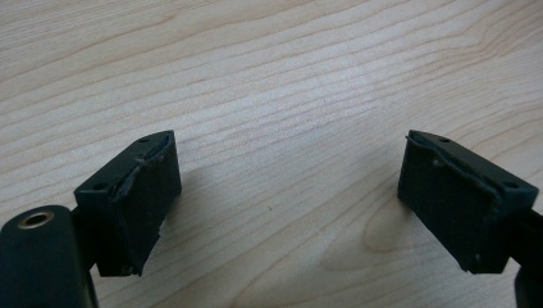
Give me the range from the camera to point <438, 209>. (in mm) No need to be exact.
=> 78mm
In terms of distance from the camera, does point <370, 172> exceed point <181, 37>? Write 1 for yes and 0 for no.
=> 0
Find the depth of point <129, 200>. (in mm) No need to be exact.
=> 66mm
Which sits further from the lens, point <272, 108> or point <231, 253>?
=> point <272, 108>
